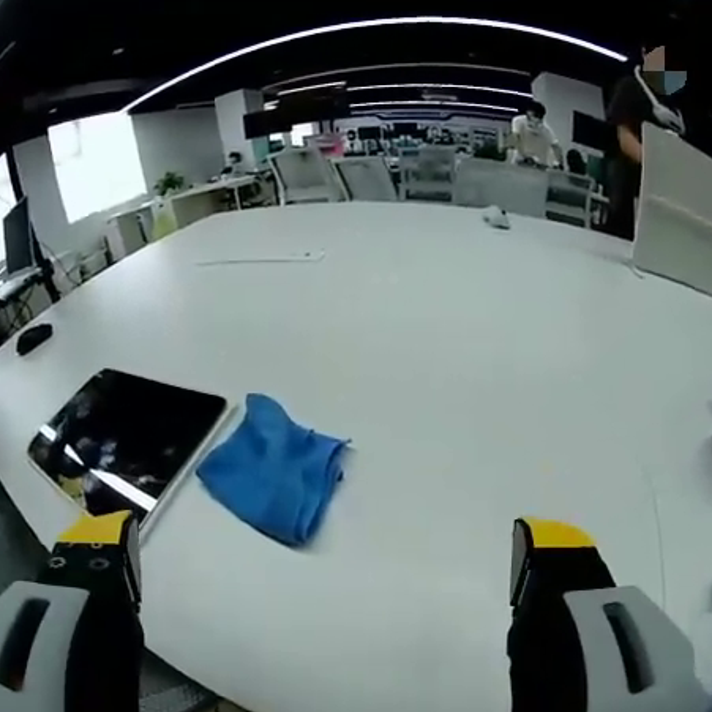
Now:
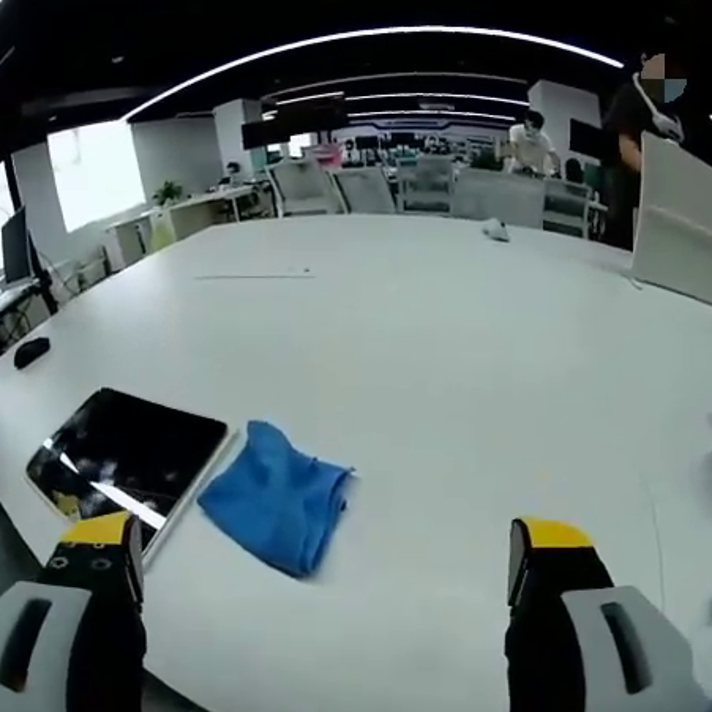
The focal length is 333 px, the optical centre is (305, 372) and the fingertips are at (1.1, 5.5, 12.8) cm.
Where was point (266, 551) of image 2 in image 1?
[261, 521]
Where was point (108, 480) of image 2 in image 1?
[108, 456]
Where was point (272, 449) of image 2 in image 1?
[270, 422]
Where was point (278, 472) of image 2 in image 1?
[275, 445]
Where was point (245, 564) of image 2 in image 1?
[241, 534]
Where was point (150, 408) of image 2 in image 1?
[151, 386]
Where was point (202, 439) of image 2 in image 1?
[202, 414]
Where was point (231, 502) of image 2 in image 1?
[229, 474]
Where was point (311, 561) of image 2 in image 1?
[306, 529]
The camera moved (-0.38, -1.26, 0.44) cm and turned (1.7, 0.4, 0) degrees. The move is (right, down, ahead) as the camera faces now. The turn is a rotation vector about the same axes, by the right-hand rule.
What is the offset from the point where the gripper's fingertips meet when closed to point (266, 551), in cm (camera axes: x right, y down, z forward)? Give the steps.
Same point in image 1: (261, 521)
Lens distortion: too large to triangulate
Depth by eye ≈ 18.9 cm
Right of the camera ≈ -2.5 cm
Down from the camera ≈ 11.5 cm
From the fingertips = (right, down, depth) - fingertips = (-2.5, 11.5, 18.9) - (1.1, 5.5, 12.8) = (-3.6, 6.0, 6.1) cm
Is that point where the fingertips would close? no
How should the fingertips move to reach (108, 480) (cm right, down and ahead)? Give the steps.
Same point in image 1: (108, 456)
Lens distortion: too large to triangulate
Depth by eye ≈ 25.0 cm
Right of the camera ≈ -17.8 cm
Down from the camera ≈ 9.8 cm
From the fingertips = (right, down, depth) - fingertips = (-17.8, 9.8, 25.0) - (1.1, 5.5, 12.8) = (-18.9, 4.3, 12.2) cm
Is that point where the fingertips would close? no
